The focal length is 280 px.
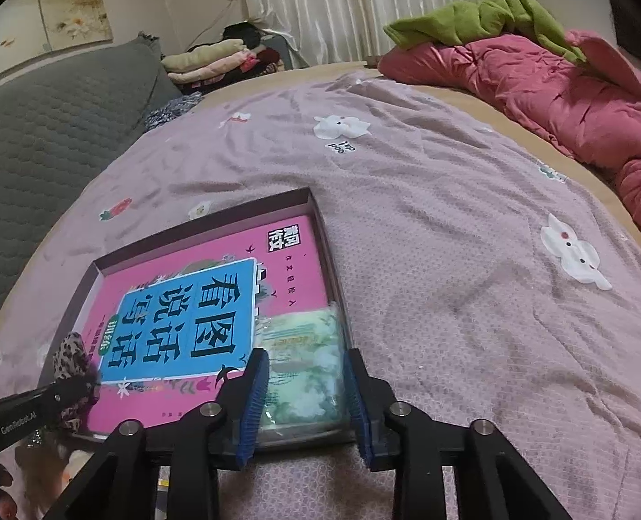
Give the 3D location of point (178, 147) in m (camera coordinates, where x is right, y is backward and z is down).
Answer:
(-0.312, -0.527, -0.258)

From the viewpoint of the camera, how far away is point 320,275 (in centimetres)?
22.0

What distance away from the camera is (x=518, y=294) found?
0.574 feet

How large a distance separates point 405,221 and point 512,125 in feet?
1.553

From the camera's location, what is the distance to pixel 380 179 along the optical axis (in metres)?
0.296

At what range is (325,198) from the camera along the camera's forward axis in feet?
0.946

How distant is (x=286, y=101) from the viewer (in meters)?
0.626

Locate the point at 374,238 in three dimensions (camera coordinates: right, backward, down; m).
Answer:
(0.047, -0.237, -0.019)

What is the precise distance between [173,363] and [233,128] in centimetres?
50.2

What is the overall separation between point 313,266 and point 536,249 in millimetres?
208

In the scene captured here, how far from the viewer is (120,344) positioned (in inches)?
8.02

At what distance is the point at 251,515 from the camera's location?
97 millimetres

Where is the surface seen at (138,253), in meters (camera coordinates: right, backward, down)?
(-0.218, -0.285, -0.013)

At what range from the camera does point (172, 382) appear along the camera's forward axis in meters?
0.170

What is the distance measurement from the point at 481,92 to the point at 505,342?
2.383ft

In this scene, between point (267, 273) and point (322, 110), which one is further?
point (322, 110)

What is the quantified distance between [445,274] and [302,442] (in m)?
0.156

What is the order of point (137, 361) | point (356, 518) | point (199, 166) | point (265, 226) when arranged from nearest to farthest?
point (356, 518) < point (137, 361) < point (265, 226) < point (199, 166)

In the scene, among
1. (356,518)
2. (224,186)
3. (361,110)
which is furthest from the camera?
(361,110)

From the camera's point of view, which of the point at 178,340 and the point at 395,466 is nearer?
the point at 395,466

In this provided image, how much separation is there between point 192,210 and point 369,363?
0.964ft

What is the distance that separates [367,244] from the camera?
234 millimetres
